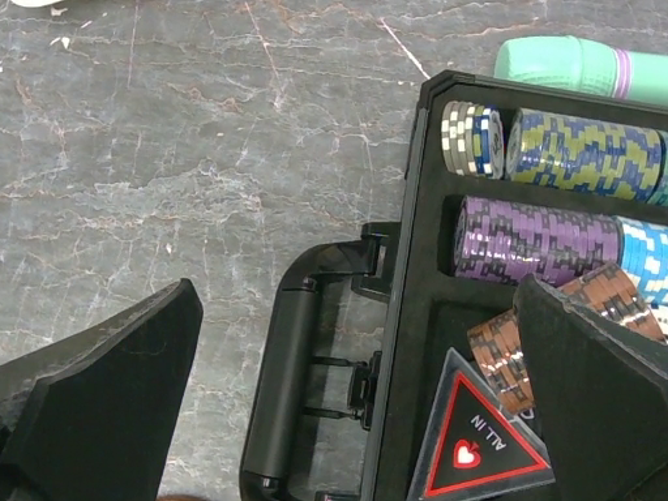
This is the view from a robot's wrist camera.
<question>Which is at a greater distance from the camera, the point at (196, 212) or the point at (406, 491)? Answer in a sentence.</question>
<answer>From the camera's viewpoint, the farther of the point at (196, 212) and the point at (406, 491) is the point at (196, 212).</answer>
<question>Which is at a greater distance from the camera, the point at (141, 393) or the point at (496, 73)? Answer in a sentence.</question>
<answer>From the camera's viewpoint, the farther of the point at (141, 393) and the point at (496, 73) is the point at (496, 73).</answer>
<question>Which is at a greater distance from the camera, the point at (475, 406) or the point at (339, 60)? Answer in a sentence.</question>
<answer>From the camera's viewpoint, the farther of the point at (475, 406) and the point at (339, 60) is the point at (339, 60).</answer>
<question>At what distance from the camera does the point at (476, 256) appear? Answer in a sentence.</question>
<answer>The point at (476, 256) has a depth from the camera of 9.7 inches.</answer>
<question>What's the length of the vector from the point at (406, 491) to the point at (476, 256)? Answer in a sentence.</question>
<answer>A string stretched from the point at (406, 491) to the point at (476, 256) would measure 4.0 inches.</answer>
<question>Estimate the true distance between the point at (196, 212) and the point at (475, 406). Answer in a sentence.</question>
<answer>The distance of the point at (196, 212) from the point at (475, 406) is about 7.3 inches.</answer>
